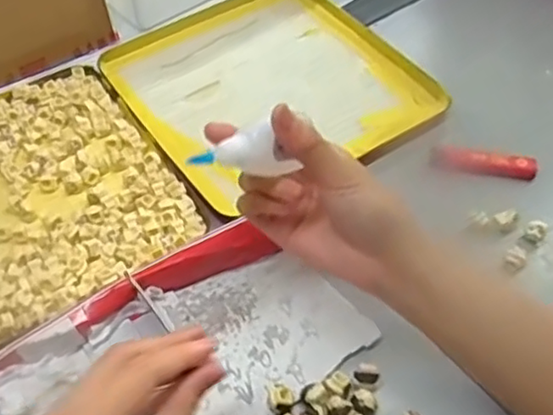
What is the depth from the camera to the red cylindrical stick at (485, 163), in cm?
51.0
